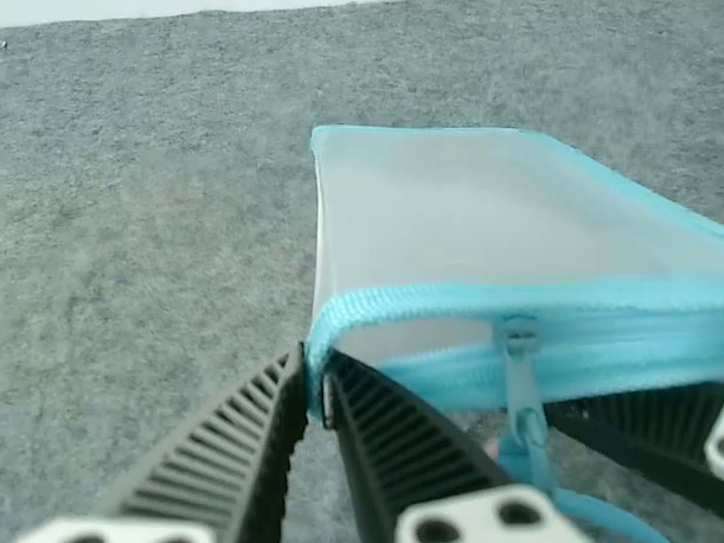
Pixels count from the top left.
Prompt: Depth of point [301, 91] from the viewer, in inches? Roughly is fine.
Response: 13 in.

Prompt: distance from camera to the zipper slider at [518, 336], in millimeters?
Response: 124 mm.

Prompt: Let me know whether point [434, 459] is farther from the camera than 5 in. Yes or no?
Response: No.

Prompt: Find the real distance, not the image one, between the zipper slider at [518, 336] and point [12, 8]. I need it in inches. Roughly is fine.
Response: 17 in.

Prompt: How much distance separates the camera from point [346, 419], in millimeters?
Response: 102 mm.

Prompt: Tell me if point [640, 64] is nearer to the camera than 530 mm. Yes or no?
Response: Yes.

